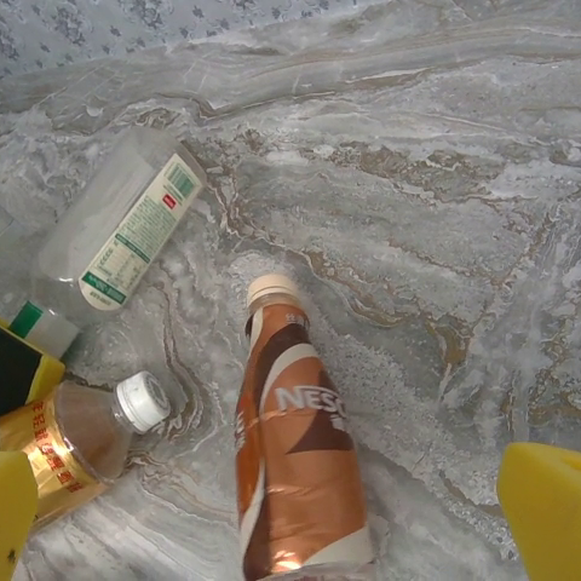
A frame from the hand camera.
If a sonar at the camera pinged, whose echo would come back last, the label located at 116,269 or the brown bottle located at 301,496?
The label.
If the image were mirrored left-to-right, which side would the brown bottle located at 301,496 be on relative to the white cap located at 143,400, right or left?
Left.
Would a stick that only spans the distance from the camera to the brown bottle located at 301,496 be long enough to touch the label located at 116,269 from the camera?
No.
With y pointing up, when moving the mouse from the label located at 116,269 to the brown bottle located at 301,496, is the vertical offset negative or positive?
Negative.
